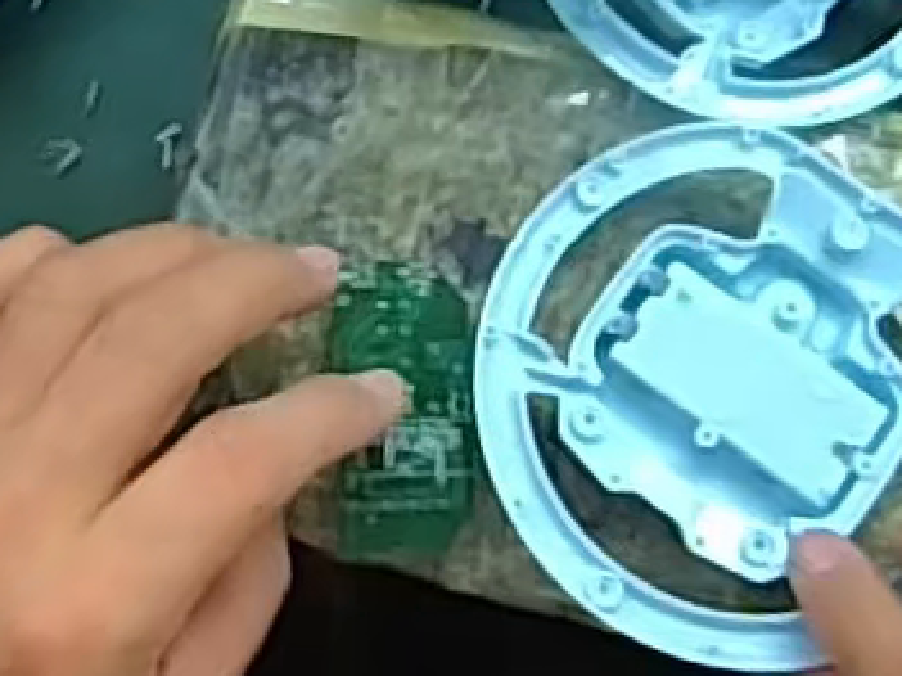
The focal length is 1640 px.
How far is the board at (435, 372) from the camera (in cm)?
34.6
